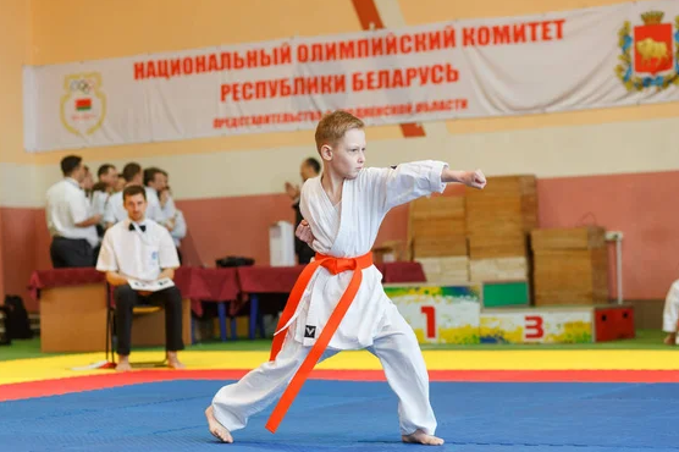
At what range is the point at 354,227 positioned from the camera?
428cm

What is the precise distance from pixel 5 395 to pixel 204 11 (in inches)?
302

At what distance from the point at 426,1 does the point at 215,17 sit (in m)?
2.68

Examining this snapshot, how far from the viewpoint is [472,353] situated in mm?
9015

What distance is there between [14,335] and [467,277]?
529cm

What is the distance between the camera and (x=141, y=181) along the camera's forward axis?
1238 cm

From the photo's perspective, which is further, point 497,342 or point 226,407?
point 497,342

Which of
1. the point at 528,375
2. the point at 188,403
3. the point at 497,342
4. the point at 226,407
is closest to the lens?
the point at 226,407

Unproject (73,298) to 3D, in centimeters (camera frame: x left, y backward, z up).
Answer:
(250, -1037, -68)

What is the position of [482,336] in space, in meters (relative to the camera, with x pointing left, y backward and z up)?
(-1.29, -9.94, -1.00)

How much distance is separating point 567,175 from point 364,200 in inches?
306

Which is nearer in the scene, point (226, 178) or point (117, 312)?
point (117, 312)

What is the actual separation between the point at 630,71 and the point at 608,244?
181 cm

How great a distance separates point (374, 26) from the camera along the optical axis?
1245 centimetres

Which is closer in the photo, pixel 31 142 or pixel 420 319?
pixel 420 319

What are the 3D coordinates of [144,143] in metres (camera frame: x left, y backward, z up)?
(2.42, -13.71, 1.02)

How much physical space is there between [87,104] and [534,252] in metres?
6.16

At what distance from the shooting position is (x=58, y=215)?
453 inches

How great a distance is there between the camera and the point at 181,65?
13461mm

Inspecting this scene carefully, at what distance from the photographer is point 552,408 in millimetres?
5177

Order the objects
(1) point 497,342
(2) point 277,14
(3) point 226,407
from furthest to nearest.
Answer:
(2) point 277,14
(1) point 497,342
(3) point 226,407

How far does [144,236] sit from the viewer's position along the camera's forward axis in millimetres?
8208

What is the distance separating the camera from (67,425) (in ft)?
16.6
